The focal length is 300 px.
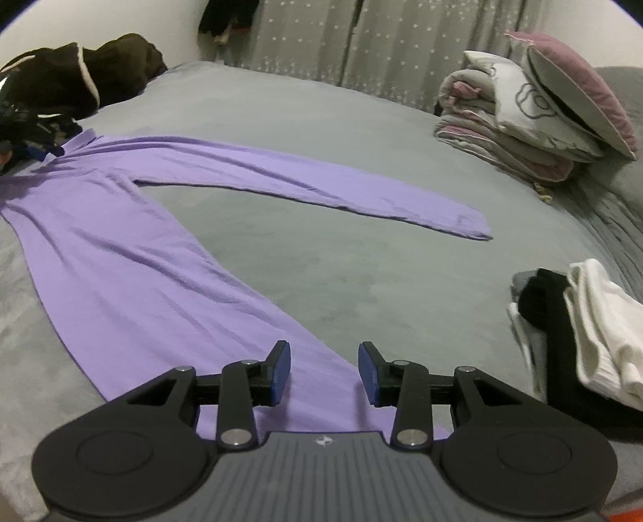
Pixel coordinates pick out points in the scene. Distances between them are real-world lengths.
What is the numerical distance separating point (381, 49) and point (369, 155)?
2.067 meters

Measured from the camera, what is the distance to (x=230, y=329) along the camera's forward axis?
7.66 inches

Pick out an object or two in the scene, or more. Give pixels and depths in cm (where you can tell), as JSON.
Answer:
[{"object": "grey bed cover", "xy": [361, 281], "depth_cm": 26.2}, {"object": "folded white garment", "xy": [598, 333]}]

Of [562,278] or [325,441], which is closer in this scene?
[325,441]

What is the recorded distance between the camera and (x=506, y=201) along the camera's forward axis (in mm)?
529

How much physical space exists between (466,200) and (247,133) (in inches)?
16.28

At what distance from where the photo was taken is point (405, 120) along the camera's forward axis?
0.924 metres

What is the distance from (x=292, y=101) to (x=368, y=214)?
2.159 ft

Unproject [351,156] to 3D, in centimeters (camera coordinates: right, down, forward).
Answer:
(4.9, -21.4, 49.7)

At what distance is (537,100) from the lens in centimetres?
57.9

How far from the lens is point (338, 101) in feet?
3.052

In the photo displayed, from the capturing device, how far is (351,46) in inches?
72.82

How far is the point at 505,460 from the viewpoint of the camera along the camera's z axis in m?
0.043

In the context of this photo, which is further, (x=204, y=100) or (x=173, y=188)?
(x=204, y=100)

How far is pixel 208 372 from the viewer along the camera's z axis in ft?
0.551

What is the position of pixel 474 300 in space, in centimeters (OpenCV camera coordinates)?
(15.3, 2.2, 27.7)

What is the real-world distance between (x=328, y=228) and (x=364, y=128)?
1.649 feet

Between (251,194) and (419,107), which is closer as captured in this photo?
(251,194)
